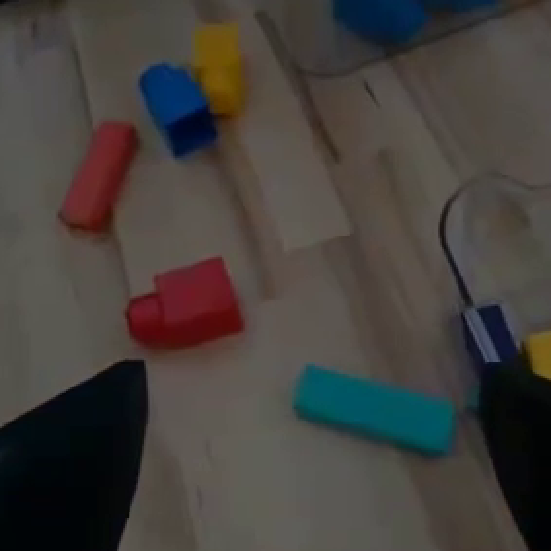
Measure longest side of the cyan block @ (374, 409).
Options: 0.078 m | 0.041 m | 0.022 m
0.078 m
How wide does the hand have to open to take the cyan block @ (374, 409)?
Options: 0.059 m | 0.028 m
0.028 m
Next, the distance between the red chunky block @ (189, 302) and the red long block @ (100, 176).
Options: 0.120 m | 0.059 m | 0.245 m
0.120 m
